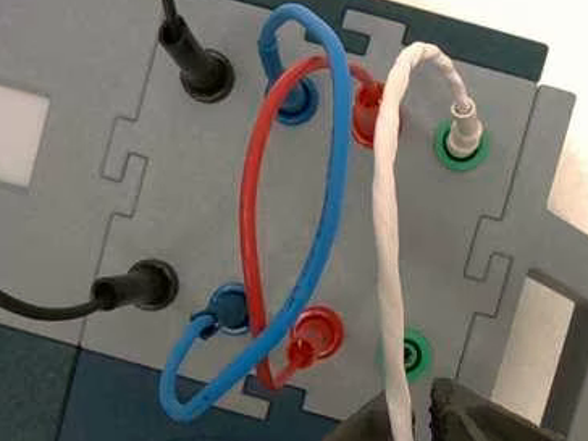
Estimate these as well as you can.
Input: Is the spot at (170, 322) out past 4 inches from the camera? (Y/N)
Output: Y.
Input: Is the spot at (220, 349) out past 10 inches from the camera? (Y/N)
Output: N.
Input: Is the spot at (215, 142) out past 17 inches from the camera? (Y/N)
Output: N.
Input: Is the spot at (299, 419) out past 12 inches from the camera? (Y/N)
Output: N.
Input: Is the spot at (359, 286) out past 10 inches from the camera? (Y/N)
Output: N.
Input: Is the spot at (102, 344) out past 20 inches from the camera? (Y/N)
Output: N.
